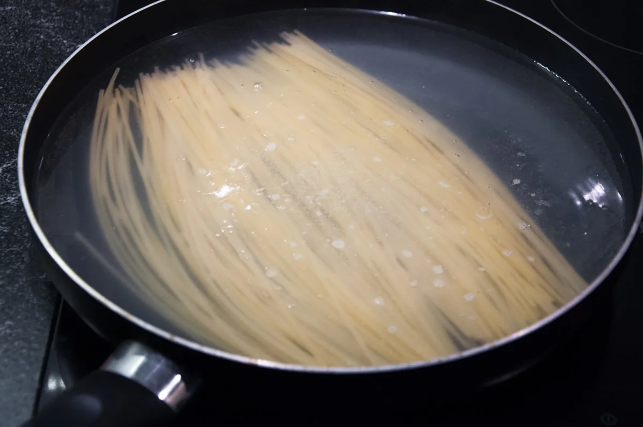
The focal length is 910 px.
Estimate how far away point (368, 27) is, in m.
0.467
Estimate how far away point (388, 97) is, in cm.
42.8
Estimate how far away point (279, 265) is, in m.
0.360
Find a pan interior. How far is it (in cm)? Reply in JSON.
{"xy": [421, 73], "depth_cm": 44.3}
